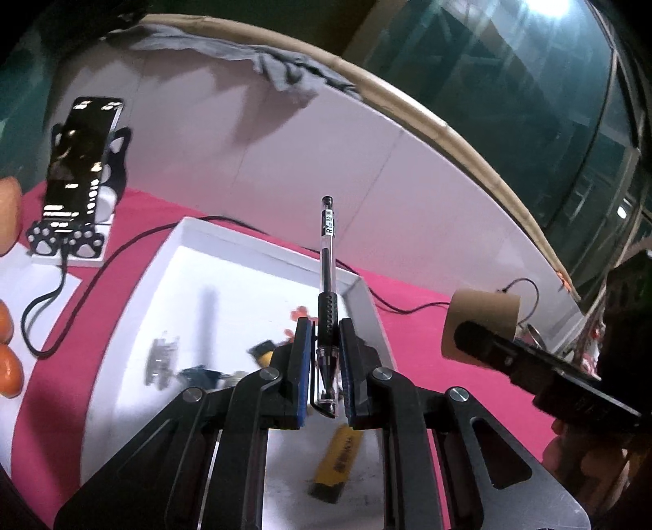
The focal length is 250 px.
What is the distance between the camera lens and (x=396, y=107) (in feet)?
1.064

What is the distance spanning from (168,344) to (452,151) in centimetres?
50.4

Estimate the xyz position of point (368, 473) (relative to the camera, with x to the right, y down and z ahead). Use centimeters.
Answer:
(4.1, 18.7, 16.7)

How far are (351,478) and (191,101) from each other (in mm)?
457

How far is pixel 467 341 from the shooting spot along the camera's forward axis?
0.406ft

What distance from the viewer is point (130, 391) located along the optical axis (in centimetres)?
13.1

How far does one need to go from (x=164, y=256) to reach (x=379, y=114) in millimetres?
328

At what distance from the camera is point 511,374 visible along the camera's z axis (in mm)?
97

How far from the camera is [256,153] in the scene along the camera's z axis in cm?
31.3

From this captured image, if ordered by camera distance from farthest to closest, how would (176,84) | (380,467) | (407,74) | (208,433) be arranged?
(407,74), (176,84), (380,467), (208,433)

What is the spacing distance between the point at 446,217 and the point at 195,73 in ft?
1.554

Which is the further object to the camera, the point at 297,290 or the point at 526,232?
the point at 526,232

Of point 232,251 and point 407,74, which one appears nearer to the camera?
point 232,251

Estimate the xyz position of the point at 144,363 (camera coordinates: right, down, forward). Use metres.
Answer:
(-0.145, 0.079, 0.155)

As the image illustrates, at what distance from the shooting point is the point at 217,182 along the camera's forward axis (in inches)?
12.86

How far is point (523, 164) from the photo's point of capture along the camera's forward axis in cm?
57.2

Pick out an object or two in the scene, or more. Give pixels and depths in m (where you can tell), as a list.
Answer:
- black cable (74, 311)
- white tray (261, 253): 0.306 m
- tape roll (485, 307): 0.126 m
- paw-print stand (118, 170): 0.206 m

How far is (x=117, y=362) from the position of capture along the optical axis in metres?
0.127
